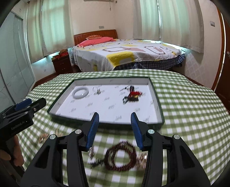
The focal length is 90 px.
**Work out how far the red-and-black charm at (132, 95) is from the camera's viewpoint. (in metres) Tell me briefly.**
Maybe 0.28 metres.

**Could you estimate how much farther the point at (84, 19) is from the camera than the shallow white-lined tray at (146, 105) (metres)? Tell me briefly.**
Estimated 1.54 metres.

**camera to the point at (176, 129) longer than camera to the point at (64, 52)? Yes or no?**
no

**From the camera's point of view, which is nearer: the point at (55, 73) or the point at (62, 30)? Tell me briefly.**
The point at (62, 30) sits closer.

